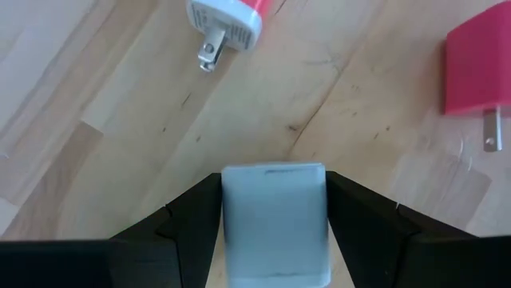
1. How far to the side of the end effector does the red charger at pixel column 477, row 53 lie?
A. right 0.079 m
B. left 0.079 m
A
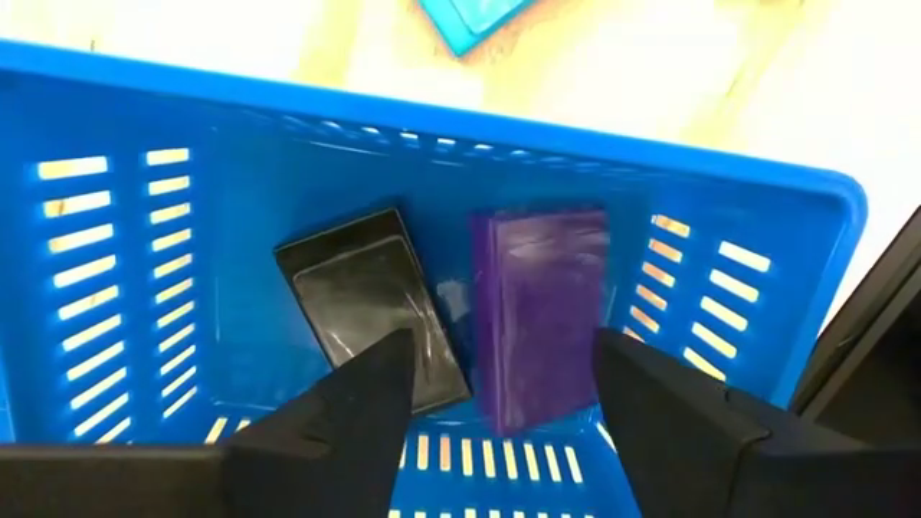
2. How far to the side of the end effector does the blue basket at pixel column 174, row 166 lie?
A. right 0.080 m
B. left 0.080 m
B
